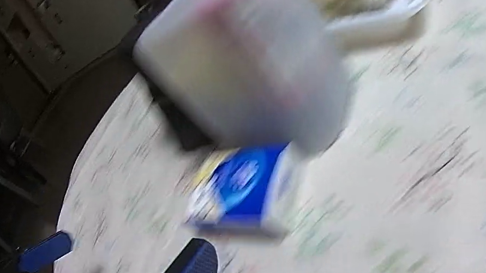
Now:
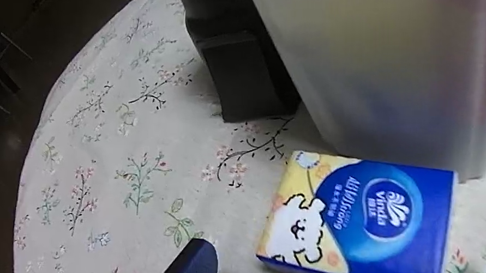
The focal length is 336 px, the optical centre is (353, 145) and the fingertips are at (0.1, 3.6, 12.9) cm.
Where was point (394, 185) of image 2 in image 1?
[251, 160]
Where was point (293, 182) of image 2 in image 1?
[200, 175]
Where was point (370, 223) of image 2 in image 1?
[231, 186]
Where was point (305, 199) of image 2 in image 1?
[203, 183]
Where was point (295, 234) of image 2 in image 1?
[196, 204]
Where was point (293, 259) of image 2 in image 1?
[196, 218]
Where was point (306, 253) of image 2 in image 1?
[199, 214]
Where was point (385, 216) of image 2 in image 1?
[240, 180]
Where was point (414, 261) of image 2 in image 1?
[253, 203]
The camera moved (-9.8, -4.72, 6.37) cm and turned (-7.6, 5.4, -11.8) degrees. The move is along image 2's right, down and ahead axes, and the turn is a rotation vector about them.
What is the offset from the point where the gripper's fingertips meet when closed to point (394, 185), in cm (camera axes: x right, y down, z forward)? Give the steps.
Match in image 1: (251, 160)
Lens distortion: small
Corrected for the turn = (251, 160) rotated by (7.6, -5.4, 11.8) degrees = (218, 90)
Disparity in x = 218 − 394 = -176 px
Pixels from centre = 218 − 353 = -135 px
Depth = (focal length × move right − pixels from centre × move ahead) ÷ disparity = (336 × (-9.8) − (-135) × 6.37) ÷ (-176) = (-3292.8 − (-859.95)) ÷ (-176) = -2432.85 ÷ (-176) = 13.8 cm
Right of the camera = (x − centre x) × depth ÷ focal length = (394 − 353) × 13.8 ÷ 336 = 1.7 cm
Down from the camera = (y − centre y) × depth ÷ focal length = (185 − 145) × 13.8 ÷ 336 = 1.6 cm
Offset = (right, down, depth) − fingertips = (1.7, 1.6, 13.8) − (0.1, 3.6, 12.9) = (1.6, -2.0, 0.9) cm
Between the fingers? maybe
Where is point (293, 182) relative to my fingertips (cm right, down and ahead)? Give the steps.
Match in image 1: (200, 175)
Lens distortion: too large to triangulate
Estimated depth ≈ 13.9 cm
Right of the camera = (x − centre x) × depth ÷ focal length = (293 − 353) × 13.9 ÷ 336 = -2.5 cm
Down from the camera = (y − centre y) × depth ÷ focal length = (182 − 145) × 13.9 ÷ 336 = 1.5 cm
Offset = (right, down, depth) − fingertips = (-2.5, 1.5, 13.9) − (0.1, 3.6, 12.9) = (-2.6, -2.1, 1.0) cm
Between the fingers? maybe
